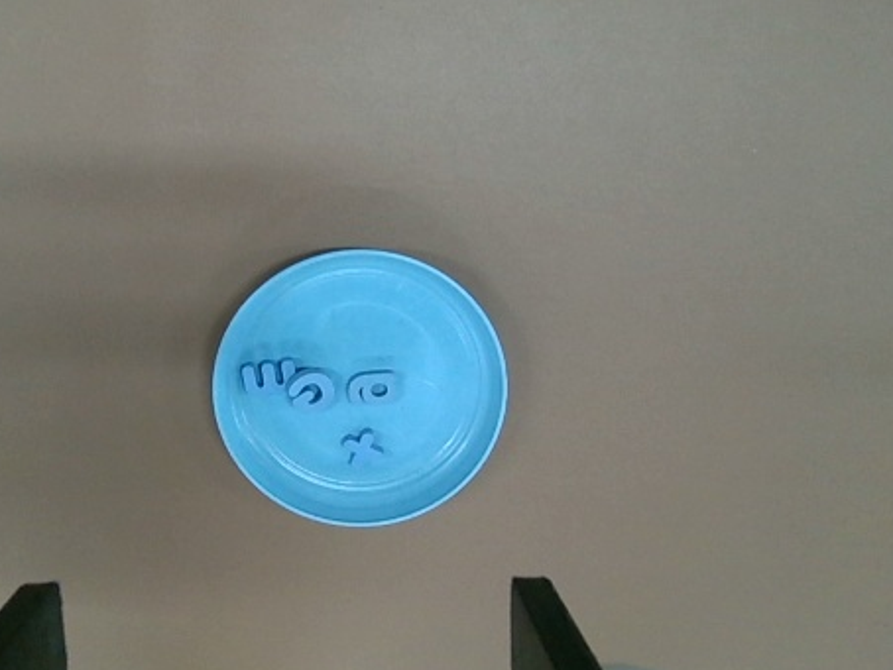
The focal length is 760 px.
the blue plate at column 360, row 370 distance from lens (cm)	52.9
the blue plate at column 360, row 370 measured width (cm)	19.8
